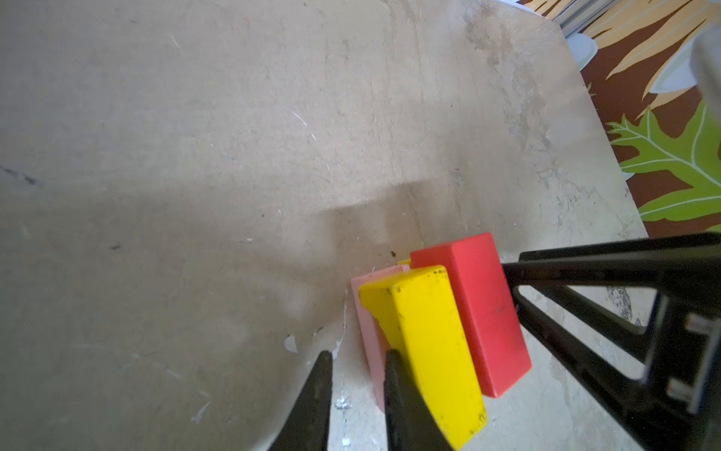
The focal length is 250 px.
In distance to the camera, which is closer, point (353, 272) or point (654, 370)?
point (654, 370)

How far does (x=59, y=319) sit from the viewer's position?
0.08m

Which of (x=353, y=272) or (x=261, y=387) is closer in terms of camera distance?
(x=261, y=387)

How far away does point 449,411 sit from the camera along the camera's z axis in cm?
8.9

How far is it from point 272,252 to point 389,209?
0.07 metres

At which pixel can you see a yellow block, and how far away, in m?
(429, 339), 0.092 m

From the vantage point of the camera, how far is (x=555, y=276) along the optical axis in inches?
4.16

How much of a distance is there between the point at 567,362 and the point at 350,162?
0.433 ft

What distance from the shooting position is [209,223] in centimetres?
10.8

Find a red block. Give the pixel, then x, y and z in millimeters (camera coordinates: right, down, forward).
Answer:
[476,308], at (49, 34, 105)

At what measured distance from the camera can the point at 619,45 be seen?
1.283ft

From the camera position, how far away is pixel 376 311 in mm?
104

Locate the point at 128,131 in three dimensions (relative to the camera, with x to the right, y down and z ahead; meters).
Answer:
(-0.094, -0.035, 0.102)

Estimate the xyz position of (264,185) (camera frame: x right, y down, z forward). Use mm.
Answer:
(-46, -17, 122)

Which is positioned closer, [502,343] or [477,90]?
[502,343]

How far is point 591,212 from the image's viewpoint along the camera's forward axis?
27.9 cm

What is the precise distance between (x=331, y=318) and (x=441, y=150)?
136 millimetres

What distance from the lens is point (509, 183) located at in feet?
0.72

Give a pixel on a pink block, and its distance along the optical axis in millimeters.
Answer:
(368, 324), 121 millimeters

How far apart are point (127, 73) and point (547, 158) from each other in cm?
33.1
